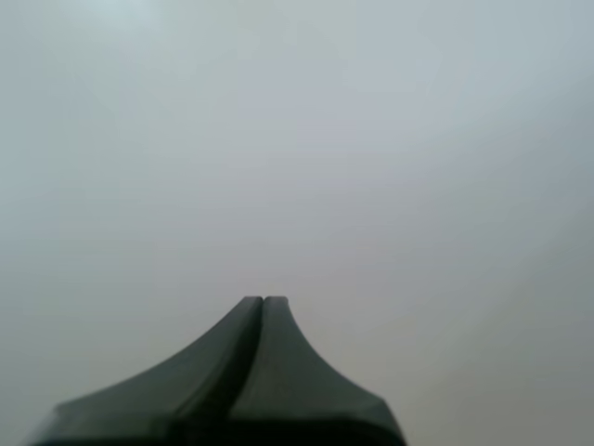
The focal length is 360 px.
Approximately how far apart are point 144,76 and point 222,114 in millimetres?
121

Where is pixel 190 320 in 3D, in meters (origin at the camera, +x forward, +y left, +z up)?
(0.463, 0.145, -0.126)

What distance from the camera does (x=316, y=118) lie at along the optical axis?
47.7 cm

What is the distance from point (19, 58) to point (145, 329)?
408 millimetres

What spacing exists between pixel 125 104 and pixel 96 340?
31.5 cm

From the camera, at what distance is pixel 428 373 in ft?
1.48

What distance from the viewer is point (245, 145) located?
0.48 meters

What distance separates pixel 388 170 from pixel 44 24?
51.3 centimetres

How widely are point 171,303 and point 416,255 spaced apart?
32.1 cm

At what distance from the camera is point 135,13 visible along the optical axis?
1.617ft

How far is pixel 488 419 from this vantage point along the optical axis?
17.51 inches

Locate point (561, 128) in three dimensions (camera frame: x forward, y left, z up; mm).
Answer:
(464, -336, 121)

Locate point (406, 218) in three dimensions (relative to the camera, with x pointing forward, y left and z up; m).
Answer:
(0.464, -0.133, 0.004)

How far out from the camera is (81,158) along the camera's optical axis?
0.48 m

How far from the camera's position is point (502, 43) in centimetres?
47.6

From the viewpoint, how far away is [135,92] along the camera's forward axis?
0.49 meters

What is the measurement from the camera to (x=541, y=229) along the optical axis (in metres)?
0.46

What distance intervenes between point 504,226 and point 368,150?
0.652 ft
